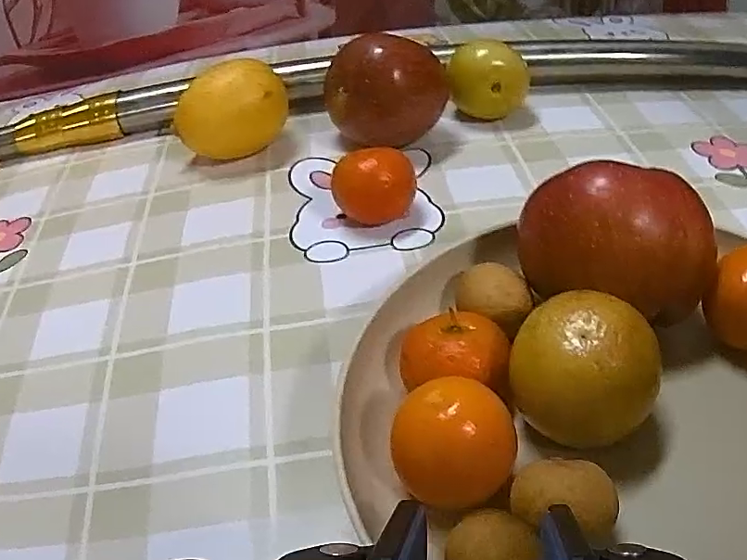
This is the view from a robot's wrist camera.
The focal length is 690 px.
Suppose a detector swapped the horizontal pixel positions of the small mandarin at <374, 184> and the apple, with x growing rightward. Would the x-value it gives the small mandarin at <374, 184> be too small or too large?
Too large.

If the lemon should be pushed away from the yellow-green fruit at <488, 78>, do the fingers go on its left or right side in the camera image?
Right.

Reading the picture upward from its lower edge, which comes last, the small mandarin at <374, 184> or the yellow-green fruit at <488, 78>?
The yellow-green fruit.

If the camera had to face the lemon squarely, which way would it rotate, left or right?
Left.

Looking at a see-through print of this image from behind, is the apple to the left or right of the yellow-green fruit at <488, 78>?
Left.

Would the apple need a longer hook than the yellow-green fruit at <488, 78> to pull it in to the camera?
No.

